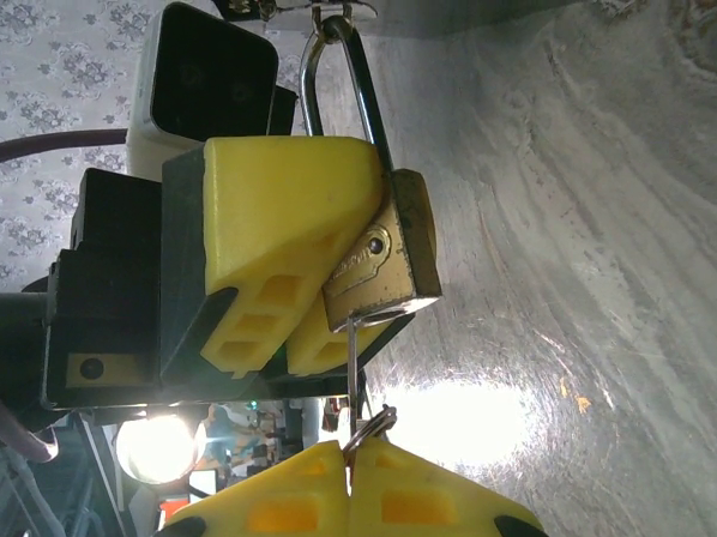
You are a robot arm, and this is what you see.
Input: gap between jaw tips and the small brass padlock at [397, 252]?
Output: 4.3 cm
